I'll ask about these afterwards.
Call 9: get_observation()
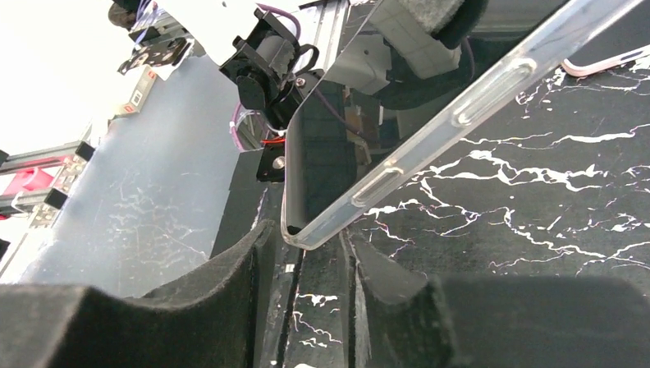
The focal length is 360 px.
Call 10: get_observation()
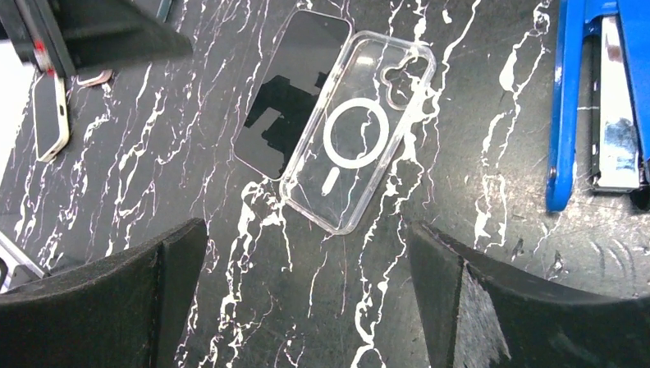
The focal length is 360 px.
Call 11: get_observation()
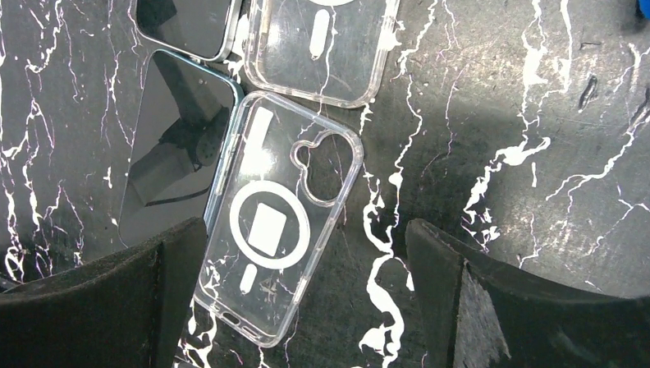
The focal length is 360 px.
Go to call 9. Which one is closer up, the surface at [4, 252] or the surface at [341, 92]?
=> the surface at [341, 92]
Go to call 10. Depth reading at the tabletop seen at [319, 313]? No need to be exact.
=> 27 centimetres
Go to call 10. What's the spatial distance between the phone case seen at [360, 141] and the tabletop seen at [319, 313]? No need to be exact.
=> 14 centimetres
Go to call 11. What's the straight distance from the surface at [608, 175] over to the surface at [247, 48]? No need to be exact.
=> 19 centimetres
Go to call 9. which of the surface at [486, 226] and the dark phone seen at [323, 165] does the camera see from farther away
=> the surface at [486, 226]
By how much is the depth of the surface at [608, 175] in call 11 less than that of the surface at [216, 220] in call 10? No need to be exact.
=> 19 centimetres
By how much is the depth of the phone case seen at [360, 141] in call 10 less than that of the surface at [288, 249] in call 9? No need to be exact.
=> 12 centimetres
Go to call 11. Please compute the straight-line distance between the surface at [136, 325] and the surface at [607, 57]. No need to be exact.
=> 20 centimetres
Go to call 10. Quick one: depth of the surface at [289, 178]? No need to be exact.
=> 31 centimetres
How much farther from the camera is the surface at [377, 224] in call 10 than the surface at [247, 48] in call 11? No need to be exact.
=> 6 centimetres
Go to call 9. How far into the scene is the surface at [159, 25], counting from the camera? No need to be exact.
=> 86 centimetres
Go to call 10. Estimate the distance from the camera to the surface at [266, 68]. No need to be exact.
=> 34 centimetres
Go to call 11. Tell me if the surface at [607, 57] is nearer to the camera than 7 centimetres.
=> no
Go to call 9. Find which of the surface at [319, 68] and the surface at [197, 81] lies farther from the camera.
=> the surface at [197, 81]
